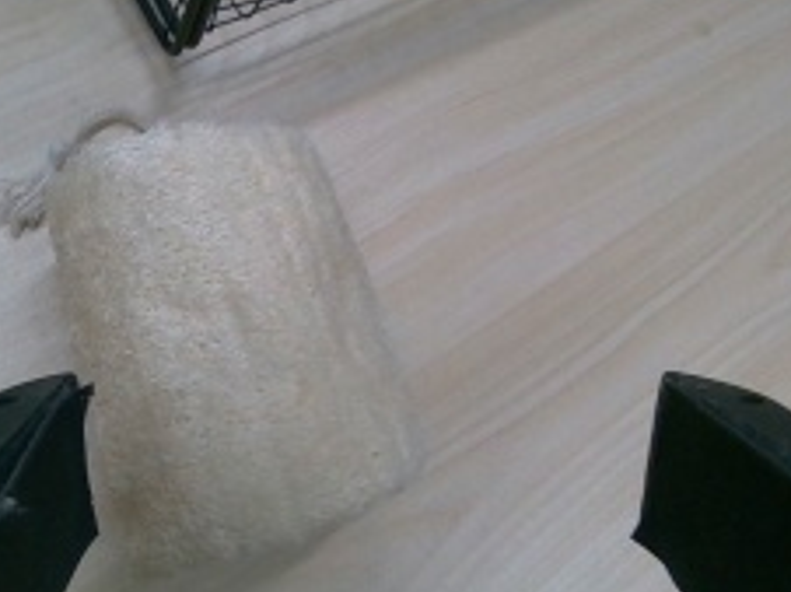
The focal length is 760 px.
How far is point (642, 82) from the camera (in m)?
0.242
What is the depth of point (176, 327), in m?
0.131
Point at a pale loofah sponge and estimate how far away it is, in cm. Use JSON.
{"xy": [250, 422], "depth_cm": 12.8}
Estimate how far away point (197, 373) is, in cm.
13.0
